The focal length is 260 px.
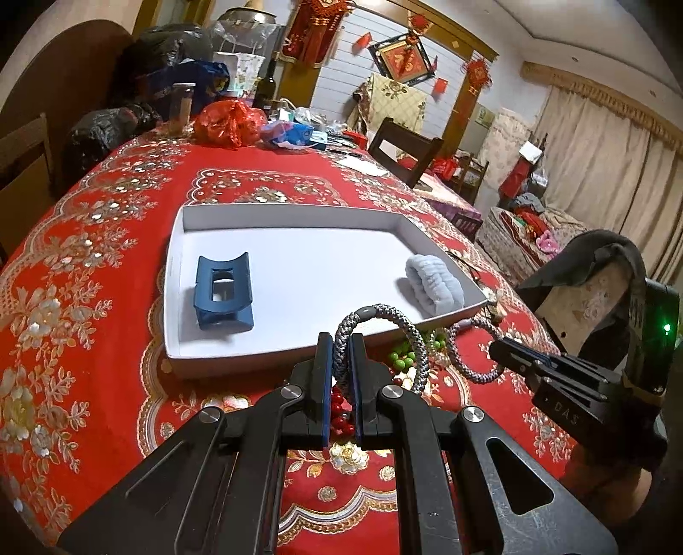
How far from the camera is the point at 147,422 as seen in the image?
0.125 meters

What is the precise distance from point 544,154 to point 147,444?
3918mm

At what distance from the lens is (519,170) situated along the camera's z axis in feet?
8.455

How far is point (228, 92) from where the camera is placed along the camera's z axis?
0.690 m

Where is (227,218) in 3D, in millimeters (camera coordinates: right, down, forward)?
(-137, -78, 305)

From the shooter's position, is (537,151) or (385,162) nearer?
(385,162)

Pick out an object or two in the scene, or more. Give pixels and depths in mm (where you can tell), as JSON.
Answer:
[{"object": "grey braided cord bracelet", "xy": [380, 312]}, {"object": "pale blue ribbed fabric scrunchie", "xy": [434, 282], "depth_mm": 289}]

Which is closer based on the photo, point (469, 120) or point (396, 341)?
point (396, 341)

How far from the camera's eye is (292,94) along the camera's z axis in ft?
7.143

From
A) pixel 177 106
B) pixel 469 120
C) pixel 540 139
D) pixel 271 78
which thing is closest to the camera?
pixel 177 106

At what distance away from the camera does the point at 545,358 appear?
153 mm

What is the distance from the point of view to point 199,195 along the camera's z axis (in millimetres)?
366

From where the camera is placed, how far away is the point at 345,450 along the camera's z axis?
0.157 m

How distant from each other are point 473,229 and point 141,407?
2037 mm

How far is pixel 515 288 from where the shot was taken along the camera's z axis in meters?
1.039

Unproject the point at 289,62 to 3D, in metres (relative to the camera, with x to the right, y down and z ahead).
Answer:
(-0.472, -2.157, 1.915)

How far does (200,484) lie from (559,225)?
3.437 m

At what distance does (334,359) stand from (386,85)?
10.058 feet
